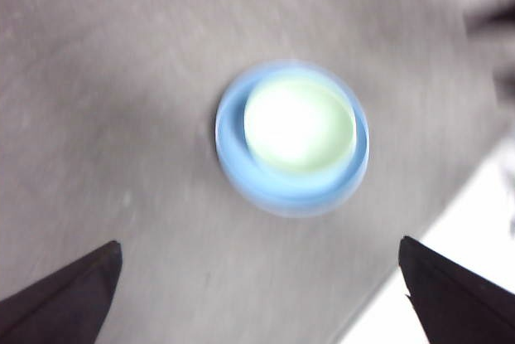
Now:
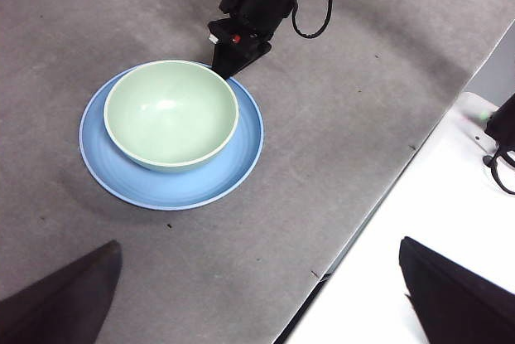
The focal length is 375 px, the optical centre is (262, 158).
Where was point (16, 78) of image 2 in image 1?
[63, 116]
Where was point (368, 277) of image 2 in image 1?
[378, 341]
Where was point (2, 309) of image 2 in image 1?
on the gripper
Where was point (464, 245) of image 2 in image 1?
hidden
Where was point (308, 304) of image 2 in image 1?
out of view
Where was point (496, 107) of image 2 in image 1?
out of view
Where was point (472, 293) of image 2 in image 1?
on the gripper
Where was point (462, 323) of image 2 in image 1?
on the gripper
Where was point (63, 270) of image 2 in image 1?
on the gripper
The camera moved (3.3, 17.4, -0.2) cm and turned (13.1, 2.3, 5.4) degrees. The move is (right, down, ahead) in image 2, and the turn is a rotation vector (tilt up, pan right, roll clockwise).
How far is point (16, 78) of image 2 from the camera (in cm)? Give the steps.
Same point in image 1: (63, 116)
Lens distortion: small
Corrected for the turn = (63, 116) rotated by (-13.1, -2.3, -5.4) degrees = (43, 222)
Shift in y = 222 - 78 = 144 px
Pixels from centre = 222 - 158 = 64 px
Depth = (focal length × move down - pixels from centre × move ahead) / shift = (375 × 17.4 - 64 × (-0.2)) / 144 = (6525 - (-12.8)) / 144 = 6537.8 / 144 = 45.4 cm
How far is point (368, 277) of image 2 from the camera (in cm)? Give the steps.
Same point in image 1: (378, 341)
Lens distortion: small
Corrected for the turn = (378, 341) rotated by (-13.1, -2.3, -5.4) degrees = (401, 445)
Shift in y = 445 - 277 = 168 px
Pixels from centre = 445 - 158 = 287 px
Depth = (focal length × move down - pixels from centre × move ahead) / shift = (375 × 17.4 - 287 × (-0.2)) / 168 = (6525 - (-57.4)) / 168 = 6582.4 / 168 = 39.2 cm
